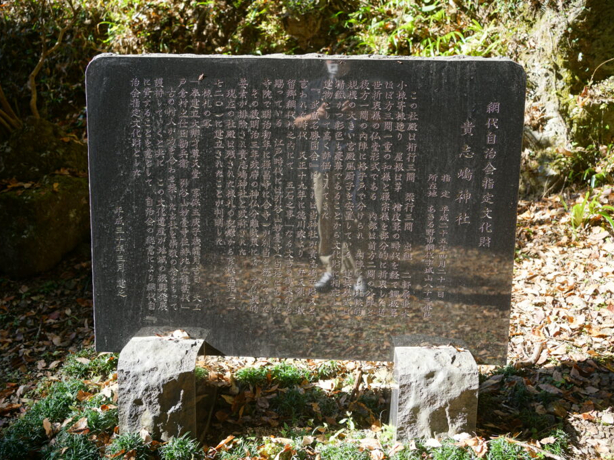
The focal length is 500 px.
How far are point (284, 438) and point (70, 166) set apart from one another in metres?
4.39

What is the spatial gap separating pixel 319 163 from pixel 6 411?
3.33 m

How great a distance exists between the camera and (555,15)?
603cm

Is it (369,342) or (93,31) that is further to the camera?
(93,31)

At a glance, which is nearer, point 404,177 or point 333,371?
point 404,177

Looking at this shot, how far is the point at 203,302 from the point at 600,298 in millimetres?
3751

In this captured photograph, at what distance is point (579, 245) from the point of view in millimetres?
5533

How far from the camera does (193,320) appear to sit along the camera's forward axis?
367 centimetres

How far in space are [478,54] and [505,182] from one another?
369 centimetres

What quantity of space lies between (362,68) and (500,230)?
56.0 inches

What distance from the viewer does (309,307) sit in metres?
3.62

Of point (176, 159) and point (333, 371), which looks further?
point (333, 371)

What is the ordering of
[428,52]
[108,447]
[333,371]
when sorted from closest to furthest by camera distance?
1. [108,447]
2. [333,371]
3. [428,52]

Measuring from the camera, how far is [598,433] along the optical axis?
11.8 ft

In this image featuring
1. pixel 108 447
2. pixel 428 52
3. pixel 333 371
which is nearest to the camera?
pixel 108 447

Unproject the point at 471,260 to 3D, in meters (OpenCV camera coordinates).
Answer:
(1.12, 0.21, 3.47)

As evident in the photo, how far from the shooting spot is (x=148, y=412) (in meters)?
3.40

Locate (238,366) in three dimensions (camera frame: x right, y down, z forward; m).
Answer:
(-0.62, 1.25, 4.58)

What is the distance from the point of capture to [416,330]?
11.8ft

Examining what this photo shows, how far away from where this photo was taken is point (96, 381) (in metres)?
4.40

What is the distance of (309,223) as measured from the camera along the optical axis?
3.53 metres

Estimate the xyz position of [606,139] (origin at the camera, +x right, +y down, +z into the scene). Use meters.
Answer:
(3.54, -1.08, 6.05)

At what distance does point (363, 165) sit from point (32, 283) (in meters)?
4.25
